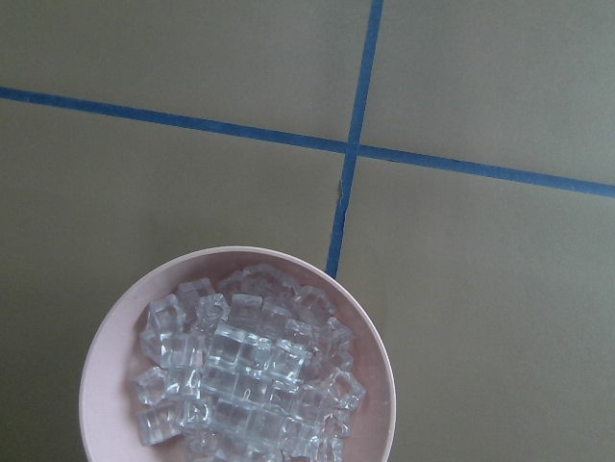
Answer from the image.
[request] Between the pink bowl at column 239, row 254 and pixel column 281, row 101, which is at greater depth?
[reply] pixel column 281, row 101
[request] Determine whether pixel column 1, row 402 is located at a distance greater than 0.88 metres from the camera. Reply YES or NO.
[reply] NO
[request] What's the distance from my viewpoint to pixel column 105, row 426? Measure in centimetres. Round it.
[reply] roughly 30 centimetres
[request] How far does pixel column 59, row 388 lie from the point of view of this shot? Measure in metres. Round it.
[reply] roughly 0.38 metres
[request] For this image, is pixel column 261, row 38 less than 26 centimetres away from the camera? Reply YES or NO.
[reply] NO
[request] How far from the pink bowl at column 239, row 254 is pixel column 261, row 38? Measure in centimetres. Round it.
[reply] roughly 21 centimetres
